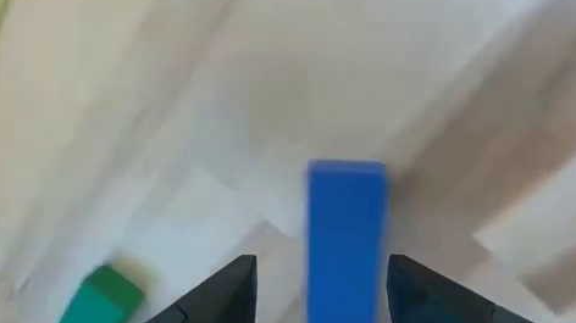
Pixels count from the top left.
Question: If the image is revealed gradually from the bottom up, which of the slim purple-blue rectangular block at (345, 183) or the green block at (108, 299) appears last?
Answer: The slim purple-blue rectangular block

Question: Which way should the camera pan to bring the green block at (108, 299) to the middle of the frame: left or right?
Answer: Left

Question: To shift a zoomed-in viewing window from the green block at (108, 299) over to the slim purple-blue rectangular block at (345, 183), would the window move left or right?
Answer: Right

